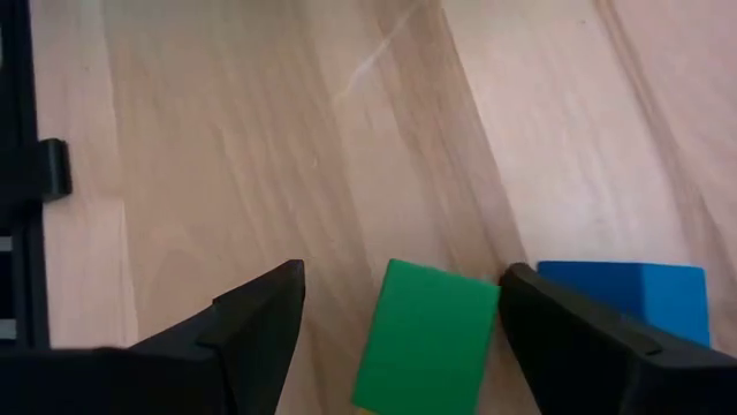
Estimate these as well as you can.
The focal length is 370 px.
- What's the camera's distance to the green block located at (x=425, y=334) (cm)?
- 8.9 centimetres
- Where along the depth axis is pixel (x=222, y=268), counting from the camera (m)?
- 0.130 metres
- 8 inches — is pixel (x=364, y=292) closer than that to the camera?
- Yes
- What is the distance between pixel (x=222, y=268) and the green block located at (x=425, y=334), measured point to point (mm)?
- 77 millimetres
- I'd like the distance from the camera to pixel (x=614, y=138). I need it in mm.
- 105 millimetres
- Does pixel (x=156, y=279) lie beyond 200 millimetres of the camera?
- No
